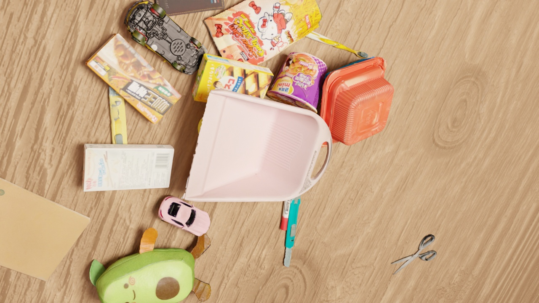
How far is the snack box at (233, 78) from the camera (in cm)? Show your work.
Edges: (196, 76), (266, 93)
True span ≈ 13.9 cm
Span in pixels = √((266 - 196)² + (93 - 76)²) = 72 px
Focal length ≈ 390 px
Depth = focal length · true span / span in pixels = 390 · 13.9 / 72 = 75.3 cm
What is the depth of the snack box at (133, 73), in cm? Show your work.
Edges: (101, 47), (167, 112)
True span ≈ 16.4 cm
Span in pixels = √((167 - 101)² + (112 - 47)²) = 93 px
Depth = focal length · true span / span in pixels = 390 · 16.4 / 93 = 68.8 cm
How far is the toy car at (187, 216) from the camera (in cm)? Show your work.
Edges: (160, 204), (209, 227)
True span ≈ 11.2 cm
Span in pixels = √((209 - 160)² + (227 - 204)²) = 54 px
Depth = focal length · true span / span in pixels = 390 · 11.2 / 54 = 80.9 cm
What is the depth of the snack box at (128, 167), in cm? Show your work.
Edges: (83, 167), (172, 167)
True span ≈ 16.5 cm
Span in pixels = 172 - 83 = 89 px
Depth = focal length · true span / span in pixels = 390 · 16.5 / 89 = 72.3 cm
